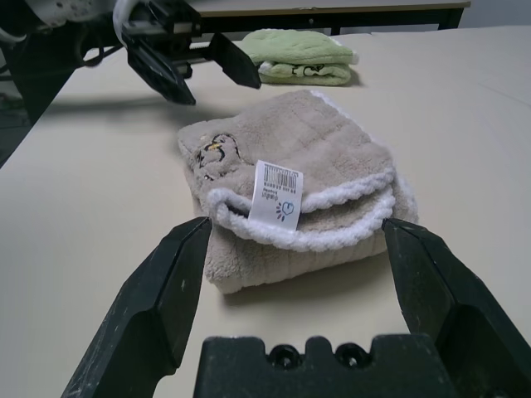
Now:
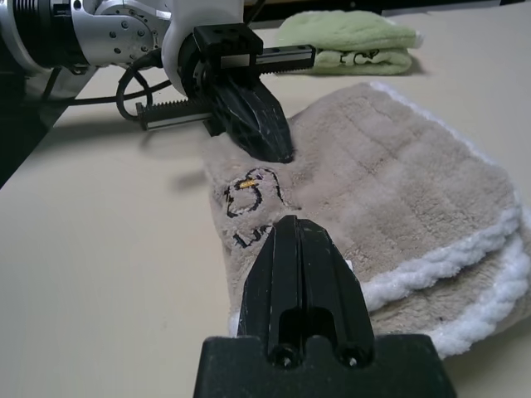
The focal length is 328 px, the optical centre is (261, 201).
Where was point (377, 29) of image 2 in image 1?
[321, 47]
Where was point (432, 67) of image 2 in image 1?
[369, 81]
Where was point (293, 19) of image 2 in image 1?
[253, 35]
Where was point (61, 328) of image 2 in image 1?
[72, 257]
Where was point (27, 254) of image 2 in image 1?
[36, 211]
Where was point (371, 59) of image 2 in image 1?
[317, 72]
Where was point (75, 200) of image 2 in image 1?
[71, 174]
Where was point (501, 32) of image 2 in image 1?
[426, 56]
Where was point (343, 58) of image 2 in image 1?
[294, 70]
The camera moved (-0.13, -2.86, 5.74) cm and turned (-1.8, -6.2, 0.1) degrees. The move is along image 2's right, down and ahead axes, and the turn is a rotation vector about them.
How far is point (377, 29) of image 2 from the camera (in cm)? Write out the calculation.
Same point in image 1: (321, 47)
Lens distortion: small
With the camera's turn undone = (321, 47) rotated by (1.8, 6.2, -0.1) degrees = (360, 30)
Parallax in x = 360 - 377 = -17 px
Pixels from centre = 360 - 261 = 99 px
Depth = (focal length * move right - pixels from centre * move ahead) / parallax = (328 * (-0.13) - 99 * 5.74) / (-17) = (-42.64 - 568.26) / (-17) = -610.9 / (-17) = 35.9 cm
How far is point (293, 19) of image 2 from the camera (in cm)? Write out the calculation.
Same point in image 1: (253, 35)
Lens distortion: small
With the camera's turn undone = (253, 35) rotated by (1.8, 6.2, -0.1) degrees = (288, 21)
Parallax in x = 288 - 293 = -5 px, too small to triangulate
Estimated depth ~ 45.9 cm
